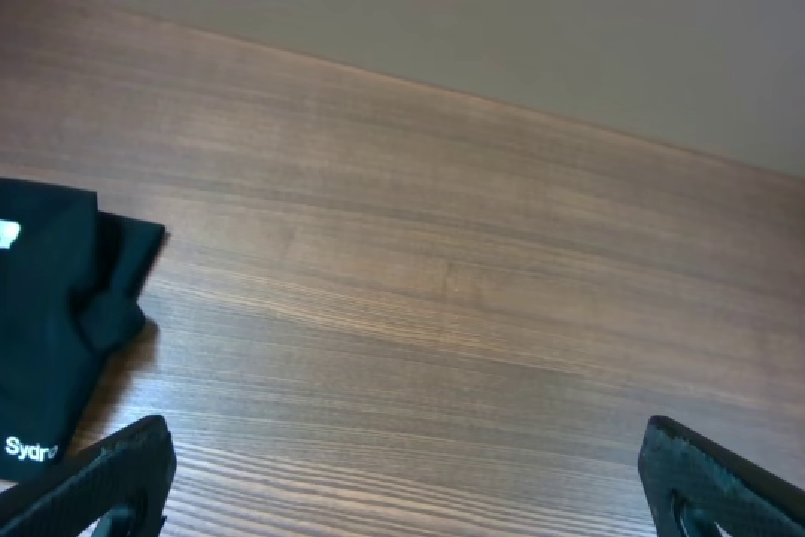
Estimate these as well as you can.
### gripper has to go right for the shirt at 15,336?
No

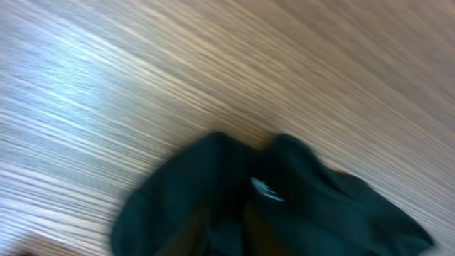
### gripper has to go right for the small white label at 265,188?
Yes

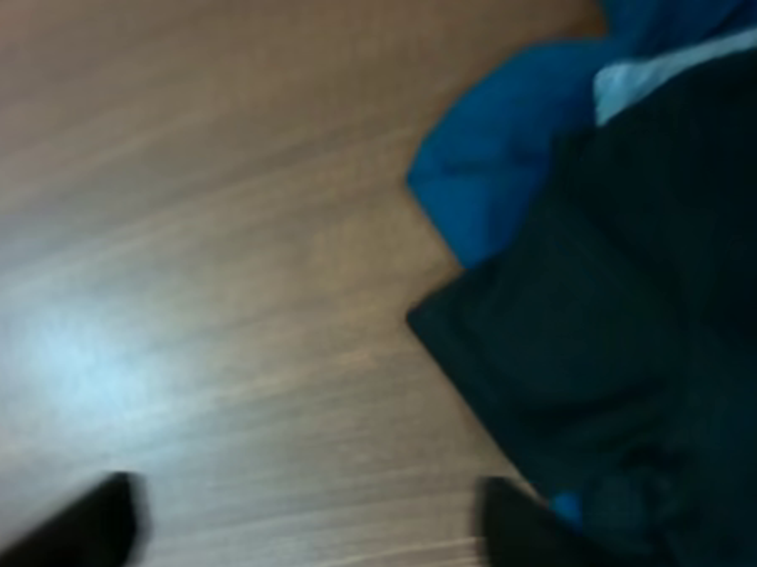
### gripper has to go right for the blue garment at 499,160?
Yes

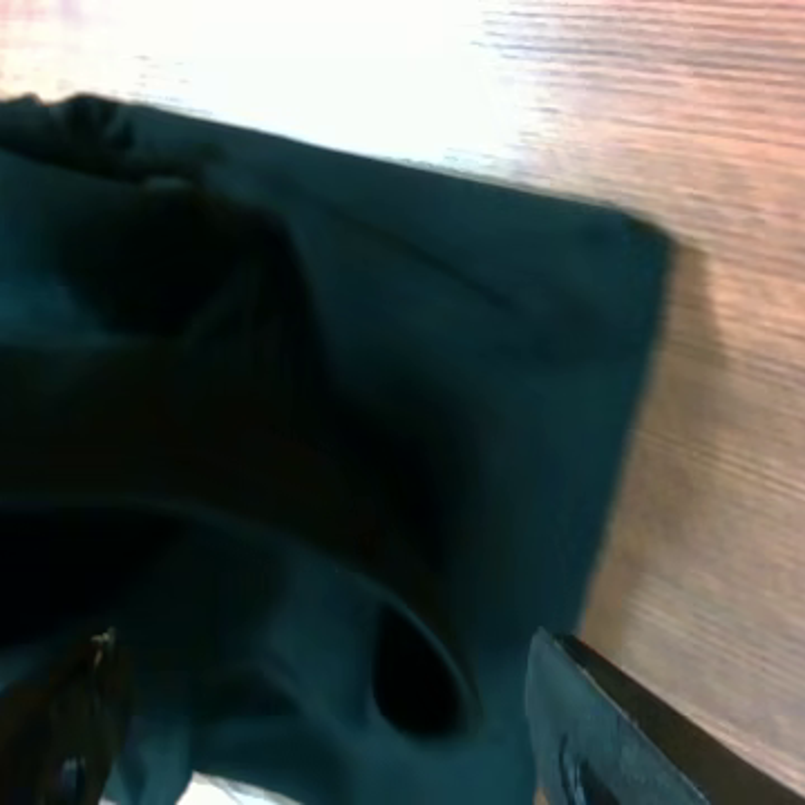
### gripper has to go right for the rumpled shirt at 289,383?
No

